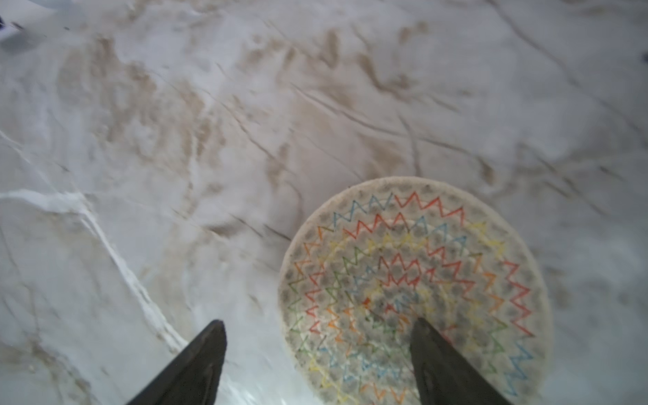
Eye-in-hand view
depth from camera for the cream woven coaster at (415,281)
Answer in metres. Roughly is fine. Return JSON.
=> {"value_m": 0.10}
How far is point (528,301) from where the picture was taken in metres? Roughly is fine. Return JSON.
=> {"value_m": 0.09}
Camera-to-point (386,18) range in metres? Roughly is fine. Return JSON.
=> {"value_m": 0.11}
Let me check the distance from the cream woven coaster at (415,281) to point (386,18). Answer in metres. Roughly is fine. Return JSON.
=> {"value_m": 0.11}
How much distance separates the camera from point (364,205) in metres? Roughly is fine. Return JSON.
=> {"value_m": 0.10}
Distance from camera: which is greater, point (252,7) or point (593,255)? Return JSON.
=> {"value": "point (252,7)"}
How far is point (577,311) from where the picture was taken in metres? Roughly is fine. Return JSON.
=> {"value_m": 0.09}
